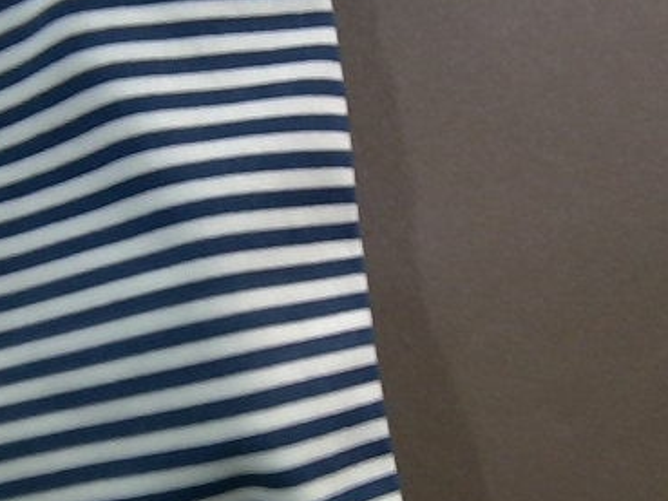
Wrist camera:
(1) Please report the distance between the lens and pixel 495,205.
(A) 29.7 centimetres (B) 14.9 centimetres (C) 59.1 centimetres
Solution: (B) 14.9 centimetres
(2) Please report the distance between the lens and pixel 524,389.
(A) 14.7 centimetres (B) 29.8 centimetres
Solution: (A) 14.7 centimetres
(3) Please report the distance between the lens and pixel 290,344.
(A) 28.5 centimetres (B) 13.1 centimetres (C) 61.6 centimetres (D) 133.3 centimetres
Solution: (B) 13.1 centimetres
